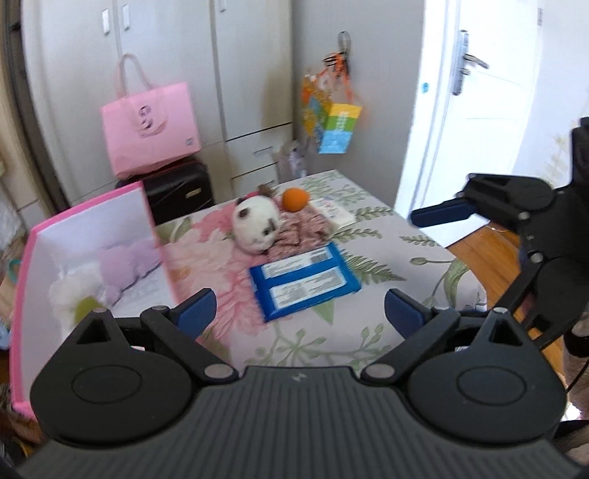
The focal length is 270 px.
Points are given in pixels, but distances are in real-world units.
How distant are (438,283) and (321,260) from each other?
0.581ft

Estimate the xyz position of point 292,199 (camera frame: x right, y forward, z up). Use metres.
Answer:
(-0.009, 0.464, 0.048)

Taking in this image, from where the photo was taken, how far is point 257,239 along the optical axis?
37.2 centimetres

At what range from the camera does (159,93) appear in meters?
0.75

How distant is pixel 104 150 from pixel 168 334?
102.2 centimetres

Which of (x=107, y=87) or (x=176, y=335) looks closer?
(x=176, y=335)

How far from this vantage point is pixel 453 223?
120.5cm

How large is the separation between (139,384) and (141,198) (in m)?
0.38

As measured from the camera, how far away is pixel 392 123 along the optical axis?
2.469ft

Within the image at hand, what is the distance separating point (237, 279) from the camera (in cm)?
36.6

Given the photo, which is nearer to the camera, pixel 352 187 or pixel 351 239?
pixel 351 239

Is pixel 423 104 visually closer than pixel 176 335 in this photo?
No

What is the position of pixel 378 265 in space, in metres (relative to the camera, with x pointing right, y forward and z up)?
(0.118, 0.385, -0.055)

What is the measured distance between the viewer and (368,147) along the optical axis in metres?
0.88

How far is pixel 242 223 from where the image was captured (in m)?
0.37

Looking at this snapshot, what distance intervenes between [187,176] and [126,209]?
1.725ft

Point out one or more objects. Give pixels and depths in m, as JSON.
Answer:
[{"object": "orange plush", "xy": [295, 199], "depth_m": 0.464}, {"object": "pink bag", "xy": [151, 122], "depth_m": 0.762}, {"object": "patterned cloth", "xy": [306, 230], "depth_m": 0.388}, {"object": "colourful bag", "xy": [333, 125], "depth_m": 0.843}, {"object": "small white pack", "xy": [331, 212], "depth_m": 0.445}, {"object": "purple plush", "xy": [125, 262], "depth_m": 0.335}]

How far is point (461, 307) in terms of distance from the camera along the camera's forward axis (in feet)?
1.07
